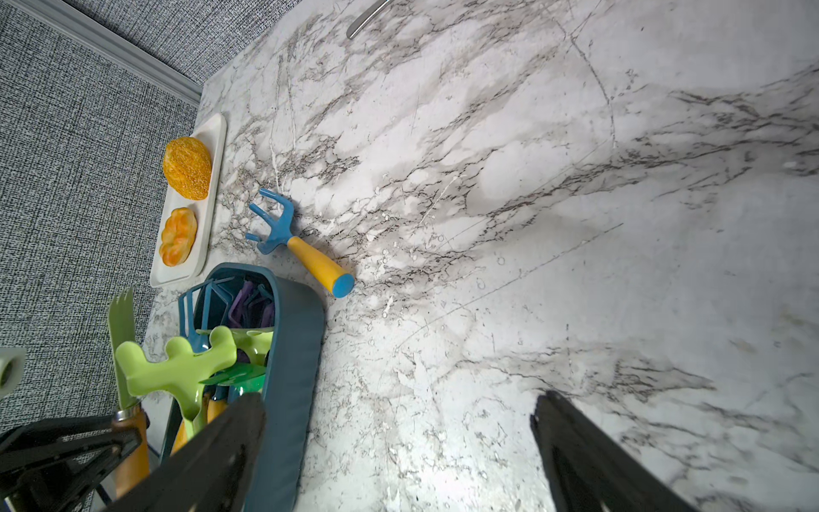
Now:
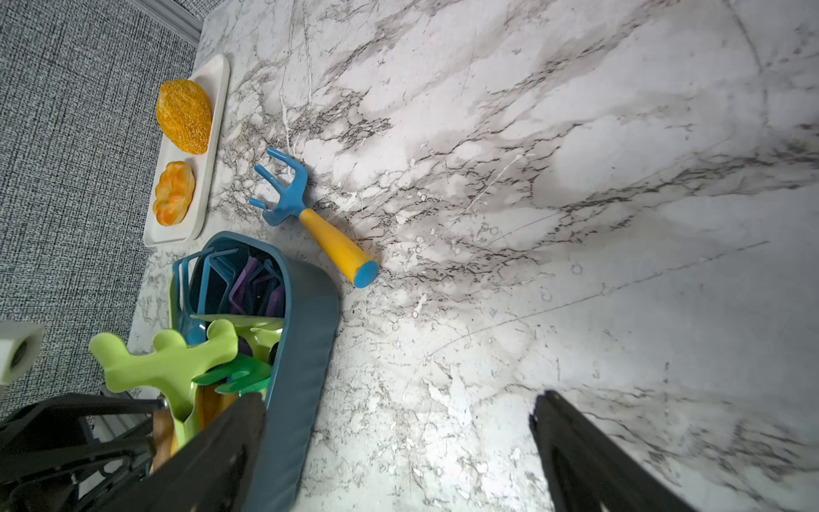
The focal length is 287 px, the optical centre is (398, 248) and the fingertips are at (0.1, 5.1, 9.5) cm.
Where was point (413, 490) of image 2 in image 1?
[389, 468]
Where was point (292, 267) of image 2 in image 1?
[281, 283]
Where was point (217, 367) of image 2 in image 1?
[220, 372]
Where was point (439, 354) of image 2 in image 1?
[405, 345]
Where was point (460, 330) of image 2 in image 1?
[420, 322]
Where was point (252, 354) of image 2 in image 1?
[250, 361]
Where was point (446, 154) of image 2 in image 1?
[402, 181]
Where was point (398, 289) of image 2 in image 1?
[370, 295]
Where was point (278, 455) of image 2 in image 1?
[275, 454]
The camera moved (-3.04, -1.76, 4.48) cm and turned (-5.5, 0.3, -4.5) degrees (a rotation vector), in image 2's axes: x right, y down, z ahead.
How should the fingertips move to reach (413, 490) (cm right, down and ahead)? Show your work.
In image 1: (389, 468)
Lens distortion: small
With the camera's turn undone = (389, 468) rotated by (5.5, -0.3, 4.5) degrees = (373, 426)
Disparity in y = 426 - 490 = -64 px
Pixels from centre = 426 - 248 = 178 px
Depth = (focal length * move down - pixels from centre * move ahead) / disparity = (287 * (-1.76) - 178 * 4.48) / (-64) = (-505.12 - 797.44) / (-64) = -1302.56 / (-64) = 20.4 cm
Right of the camera ≈ 1.1 cm
Down from the camera ≈ 16.1 cm
Offset = (right, down, depth) - fingertips = (1.1, 16.1, 20.4) - (0.1, 5.1, 9.5) = (1.0, 11.0, 10.9) cm
Between the fingers? no
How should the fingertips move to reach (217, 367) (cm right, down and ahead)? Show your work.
In image 1: (220, 372)
Lens distortion: small
With the camera's turn undone = (220, 372) rotated by (5.5, -0.3, 4.5) degrees = (216, 327)
Disparity in y = 327 - 367 = -40 px
Pixels from centre = 327 - 248 = 79 px
Depth = (focal length * move down - pixels from centre * move ahead) / disparity = (287 * (-1.76) - 79 * 4.48) / (-40) = (-505.12 - 353.92) / (-40) = -859.04 / (-40) = 21.5 cm
Right of the camera ≈ -13.5 cm
Down from the camera ≈ 8.3 cm
Offset = (right, down, depth) - fingertips = (-13.5, 8.3, 21.5) - (0.1, 5.1, 9.5) = (-13.6, 3.2, 12.0) cm
Between the fingers? no
